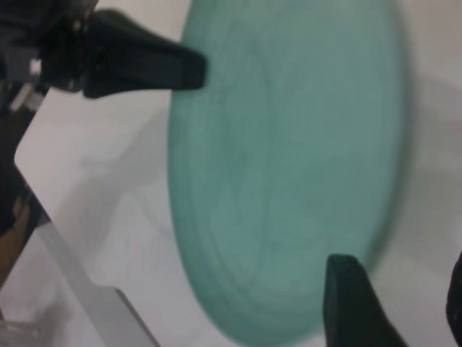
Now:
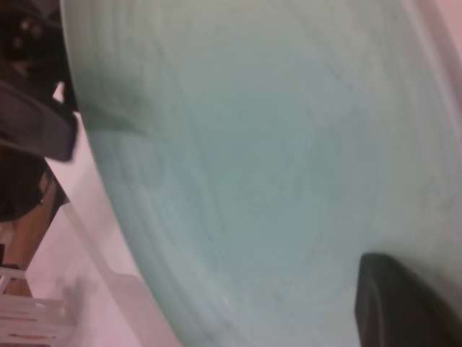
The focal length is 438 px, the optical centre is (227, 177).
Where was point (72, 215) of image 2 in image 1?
[49, 237]
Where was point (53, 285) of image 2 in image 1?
[27, 308]
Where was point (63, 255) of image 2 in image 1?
[37, 278]
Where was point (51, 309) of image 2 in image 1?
[24, 332]
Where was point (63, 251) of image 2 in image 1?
[38, 273]
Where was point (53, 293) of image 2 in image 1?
[26, 317]
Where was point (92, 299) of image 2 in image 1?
[67, 321]
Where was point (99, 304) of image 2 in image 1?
[74, 326]
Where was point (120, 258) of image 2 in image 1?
[102, 271]
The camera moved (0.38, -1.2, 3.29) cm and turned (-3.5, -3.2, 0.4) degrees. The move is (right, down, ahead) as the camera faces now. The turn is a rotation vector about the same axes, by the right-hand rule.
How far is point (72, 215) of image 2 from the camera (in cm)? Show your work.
Match in image 1: (49, 237)
Lens distortion: small
Corrected for the turn = (49, 237) rotated by (3.5, 3.2, -0.4) degrees = (78, 210)
Parallax in x = 78 - 72 = 6 px, too small to triangulate
Depth by eye ≈ 127.2 cm
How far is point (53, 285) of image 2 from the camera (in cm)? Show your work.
Match in image 1: (27, 308)
Lens distortion: small
Corrected for the turn = (27, 308) rotated by (3.5, 3.2, -0.4) degrees = (60, 278)
Parallax in x = 60 - 53 = 7 px, too small to triangulate
Depth by eye ≈ 122.1 cm
